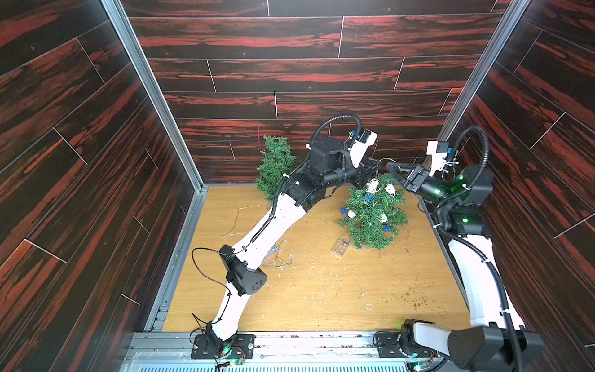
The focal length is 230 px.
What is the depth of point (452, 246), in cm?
50.4
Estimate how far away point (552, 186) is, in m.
0.59
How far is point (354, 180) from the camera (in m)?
0.58
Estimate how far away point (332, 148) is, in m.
0.49
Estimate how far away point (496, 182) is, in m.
0.75
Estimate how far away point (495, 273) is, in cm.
43.2
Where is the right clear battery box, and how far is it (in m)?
(341, 245), 0.984 m
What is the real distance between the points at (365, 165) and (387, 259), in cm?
55.0
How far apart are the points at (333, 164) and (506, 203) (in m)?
0.62
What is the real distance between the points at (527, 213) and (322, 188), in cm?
62.3
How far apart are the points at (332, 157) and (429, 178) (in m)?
0.27
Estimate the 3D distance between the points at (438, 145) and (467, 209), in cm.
17.1
